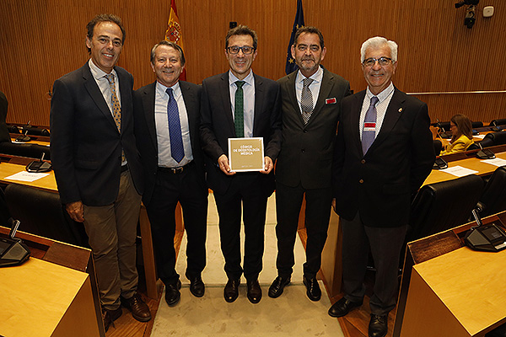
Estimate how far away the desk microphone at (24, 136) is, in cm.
445.3
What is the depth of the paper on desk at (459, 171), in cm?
292.6
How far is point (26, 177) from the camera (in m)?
2.637
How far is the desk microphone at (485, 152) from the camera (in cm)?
330.9
